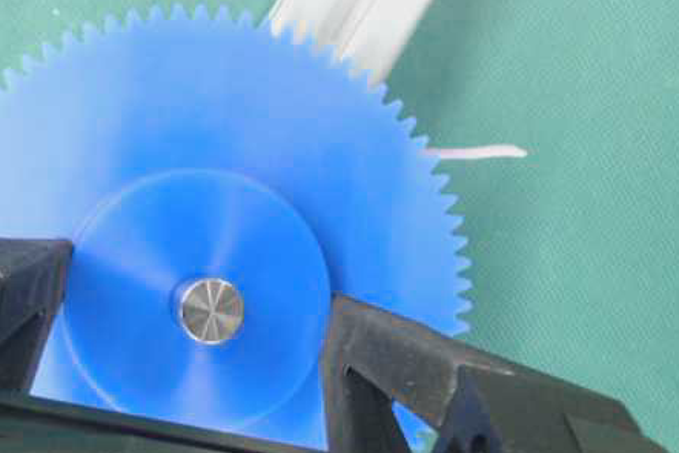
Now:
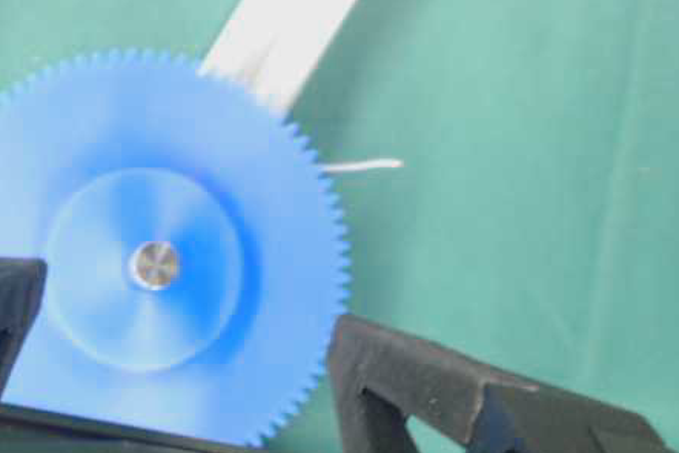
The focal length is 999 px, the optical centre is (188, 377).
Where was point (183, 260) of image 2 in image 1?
[249, 291]
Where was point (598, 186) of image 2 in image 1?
out of view
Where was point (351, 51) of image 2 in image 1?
out of view
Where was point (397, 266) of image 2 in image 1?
[517, 276]
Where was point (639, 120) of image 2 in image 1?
out of view
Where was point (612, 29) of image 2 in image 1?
out of view
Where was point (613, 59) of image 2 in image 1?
out of view
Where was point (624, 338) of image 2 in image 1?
out of view
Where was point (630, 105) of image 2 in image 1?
out of view
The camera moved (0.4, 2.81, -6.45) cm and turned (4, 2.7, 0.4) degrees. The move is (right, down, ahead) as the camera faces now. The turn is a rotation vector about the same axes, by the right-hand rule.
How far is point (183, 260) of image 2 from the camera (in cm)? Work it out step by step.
Same point in image 1: (249, 291)
Lens distortion: small
With the camera's turn undone = (249, 291) rotated by (-4, -2.7, -0.4) degrees = (201, 361)
Shift in y = 361 - 260 = 101 px
Pixels from centre = 361 - 377 = -16 px
Depth = (focal length * move down - pixels from centre * move ahead) / shift = (999 * 2.81 - (-16) * (-6.45)) / 101 = (2807.19 - 103.2) / 101 = 2703.99 / 101 = 26.8 cm
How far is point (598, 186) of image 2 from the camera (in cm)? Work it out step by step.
Same point in image 1: out of view, so can't triangulate
Depth ~ 33.6 cm
